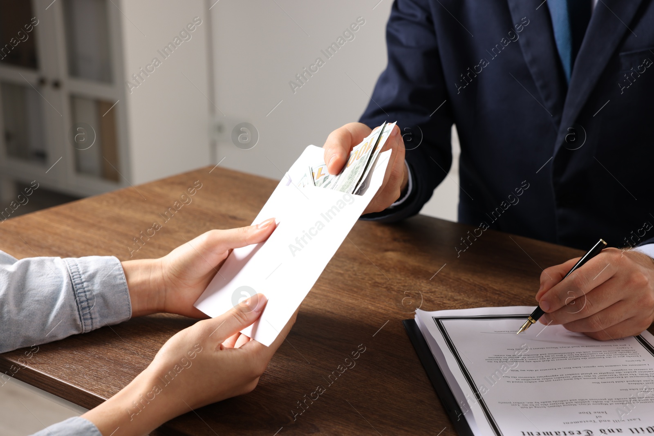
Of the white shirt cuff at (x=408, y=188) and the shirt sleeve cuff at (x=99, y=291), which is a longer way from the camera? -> Looks like the white shirt cuff.
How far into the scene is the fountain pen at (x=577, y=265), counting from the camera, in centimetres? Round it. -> The depth is 79 centimetres.
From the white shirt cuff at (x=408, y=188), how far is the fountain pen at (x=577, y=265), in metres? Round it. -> approx 0.30 metres
